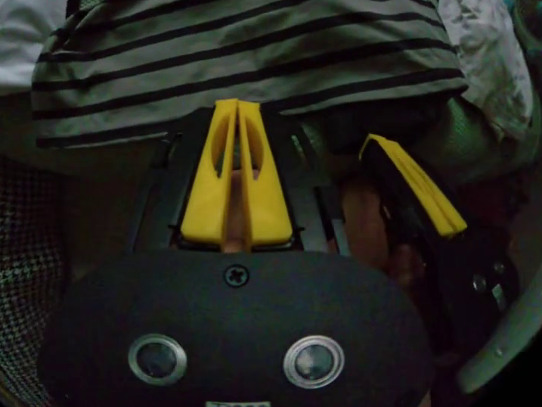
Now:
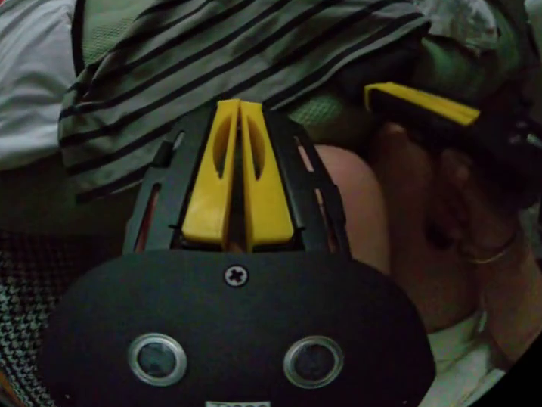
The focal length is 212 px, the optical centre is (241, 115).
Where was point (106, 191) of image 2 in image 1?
[62, 143]
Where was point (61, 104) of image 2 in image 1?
[42, 46]
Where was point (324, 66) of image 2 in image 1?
[319, 93]
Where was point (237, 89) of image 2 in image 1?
[213, 84]
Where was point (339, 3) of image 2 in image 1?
[370, 23]
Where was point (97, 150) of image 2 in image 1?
[62, 102]
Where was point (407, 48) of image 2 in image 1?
[423, 113]
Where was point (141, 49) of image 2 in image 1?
[132, 7]
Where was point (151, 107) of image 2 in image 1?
[121, 74]
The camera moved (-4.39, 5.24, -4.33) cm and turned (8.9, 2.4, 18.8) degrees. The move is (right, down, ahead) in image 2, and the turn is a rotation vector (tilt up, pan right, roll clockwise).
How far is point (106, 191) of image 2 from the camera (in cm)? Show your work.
Same point in image 1: (62, 143)
Lens distortion: too large to triangulate
Estimated depth ≈ 26.5 cm
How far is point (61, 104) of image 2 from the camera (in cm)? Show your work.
Same point in image 1: (42, 46)
Lens distortion: too large to triangulate
Estimated depth ≈ 27.4 cm
